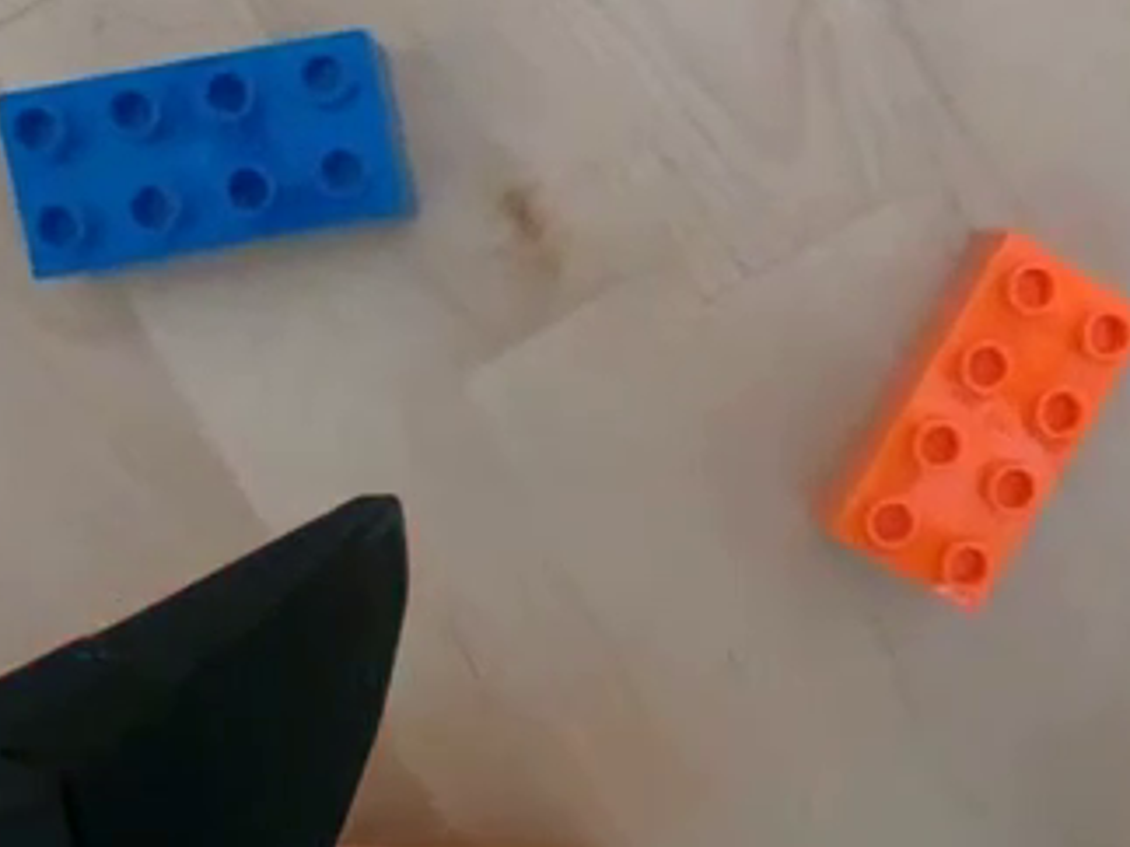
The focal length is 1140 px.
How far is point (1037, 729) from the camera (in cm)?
22.1
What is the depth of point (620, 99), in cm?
20.8
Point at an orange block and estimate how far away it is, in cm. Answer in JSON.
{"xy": [1033, 341], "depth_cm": 19.8}
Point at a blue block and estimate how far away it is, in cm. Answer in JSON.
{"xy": [225, 148], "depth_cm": 18.6}
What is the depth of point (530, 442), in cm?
21.1
